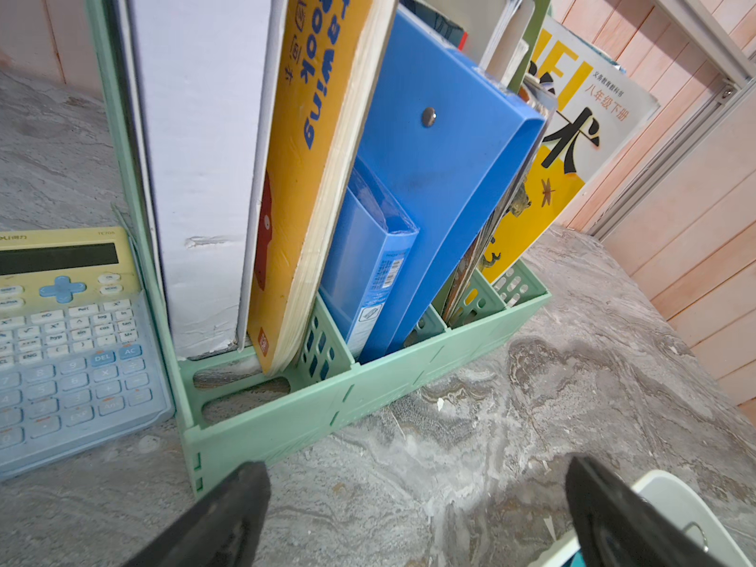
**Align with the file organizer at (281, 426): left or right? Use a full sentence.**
Relative to the gripper, the file organizer at (281, 426) is on the left.

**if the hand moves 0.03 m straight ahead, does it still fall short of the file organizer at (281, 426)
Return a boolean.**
true

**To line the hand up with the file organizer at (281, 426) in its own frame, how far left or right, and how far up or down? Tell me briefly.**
You'd move 0.074 m to the left and 0.052 m down.

